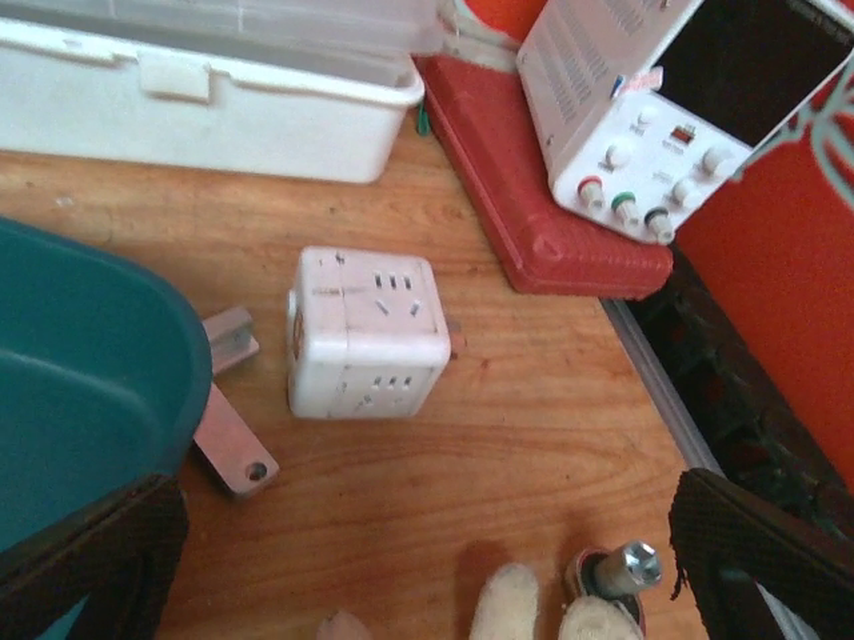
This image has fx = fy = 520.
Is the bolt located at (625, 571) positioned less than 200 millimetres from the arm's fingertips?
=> yes
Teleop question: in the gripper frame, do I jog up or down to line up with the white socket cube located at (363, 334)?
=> down
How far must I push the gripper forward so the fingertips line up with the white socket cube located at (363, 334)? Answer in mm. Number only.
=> 100
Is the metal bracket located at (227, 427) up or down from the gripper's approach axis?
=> down
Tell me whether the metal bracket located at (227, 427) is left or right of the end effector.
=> left
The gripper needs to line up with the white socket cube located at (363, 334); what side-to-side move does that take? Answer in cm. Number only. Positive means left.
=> 2.5
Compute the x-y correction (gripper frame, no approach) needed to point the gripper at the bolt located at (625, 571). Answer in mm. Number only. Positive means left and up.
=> (-75, -101)
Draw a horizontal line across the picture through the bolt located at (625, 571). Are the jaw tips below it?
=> no
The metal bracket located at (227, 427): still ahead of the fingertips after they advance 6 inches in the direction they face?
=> no
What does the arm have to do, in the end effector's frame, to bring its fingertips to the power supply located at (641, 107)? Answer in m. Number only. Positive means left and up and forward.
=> (-0.109, 0.049, 0.220)
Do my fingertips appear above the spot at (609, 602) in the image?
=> yes
